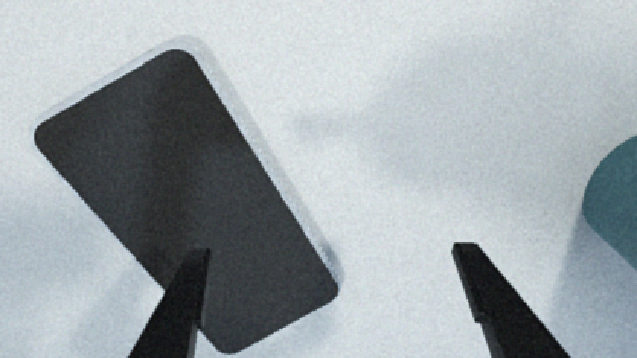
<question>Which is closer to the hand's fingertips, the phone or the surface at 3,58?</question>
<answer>the phone</answer>
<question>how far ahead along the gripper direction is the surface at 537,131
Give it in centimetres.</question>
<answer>approx. 9.1 cm</answer>
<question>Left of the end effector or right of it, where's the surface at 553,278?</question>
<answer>right</answer>
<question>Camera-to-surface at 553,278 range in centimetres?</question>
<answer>approx. 26.5 cm</answer>
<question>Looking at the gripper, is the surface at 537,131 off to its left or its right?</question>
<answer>right</answer>
